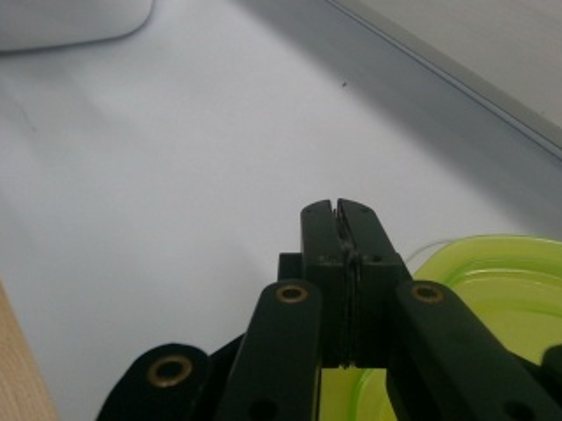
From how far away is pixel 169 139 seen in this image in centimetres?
20.9

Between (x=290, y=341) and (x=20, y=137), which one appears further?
(x=20, y=137)

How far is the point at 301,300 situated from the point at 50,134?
0.678ft

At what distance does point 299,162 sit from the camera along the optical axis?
195mm

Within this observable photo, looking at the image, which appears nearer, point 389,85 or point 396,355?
point 396,355

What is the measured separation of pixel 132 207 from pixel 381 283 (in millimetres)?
148

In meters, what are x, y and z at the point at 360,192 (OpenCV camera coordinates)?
(0.039, -0.009, 0.184)

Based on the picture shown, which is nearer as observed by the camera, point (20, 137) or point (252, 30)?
point (20, 137)

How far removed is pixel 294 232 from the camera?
17.7 cm

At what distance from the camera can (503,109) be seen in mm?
190

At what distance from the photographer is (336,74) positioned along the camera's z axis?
0.725ft

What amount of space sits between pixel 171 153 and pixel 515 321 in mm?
176

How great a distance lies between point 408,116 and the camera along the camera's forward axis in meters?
0.202

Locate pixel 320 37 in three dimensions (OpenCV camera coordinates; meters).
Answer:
(0.025, -0.108, 0.237)

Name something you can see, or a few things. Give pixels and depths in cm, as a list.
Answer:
- yellow-green lid [545,297]: 13.7 cm

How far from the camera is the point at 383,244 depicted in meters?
0.086

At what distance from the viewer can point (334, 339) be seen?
0.079 meters

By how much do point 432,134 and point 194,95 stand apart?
135 millimetres
